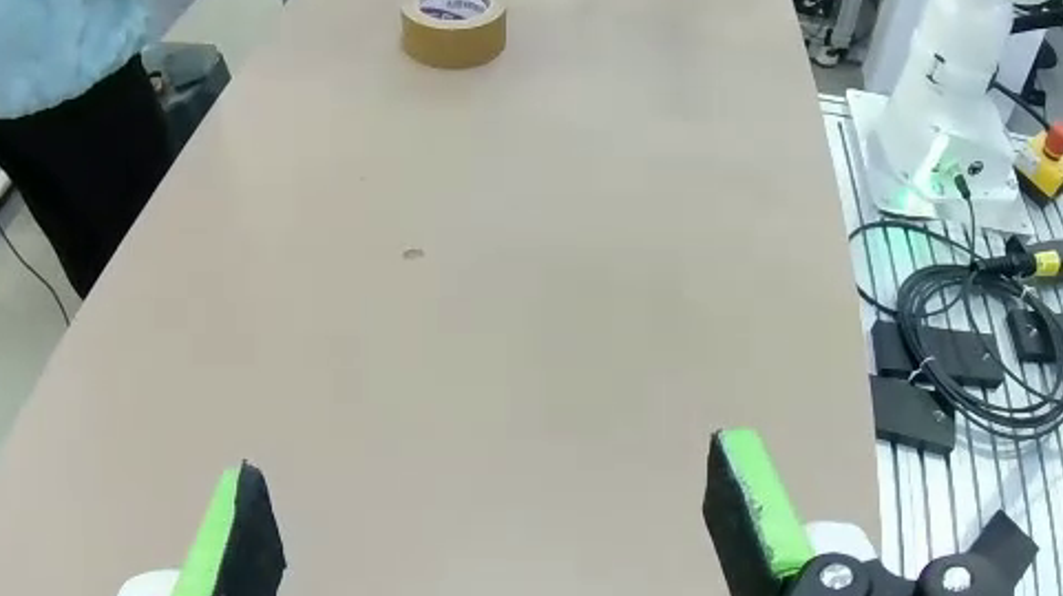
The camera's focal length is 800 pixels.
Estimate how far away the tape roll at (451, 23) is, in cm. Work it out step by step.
True size ≈ 10.2 cm
Edge pixels: (403, 26), (504, 26)
Size in pixels = 504 − 403 = 101 px
Distance from the camera = focal length × true size ÷ size in pixels = 800 × 10.2 ÷ 101 = 80.8 cm
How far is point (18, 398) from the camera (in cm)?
153.2
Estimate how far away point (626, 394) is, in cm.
52.5
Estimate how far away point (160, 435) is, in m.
0.510
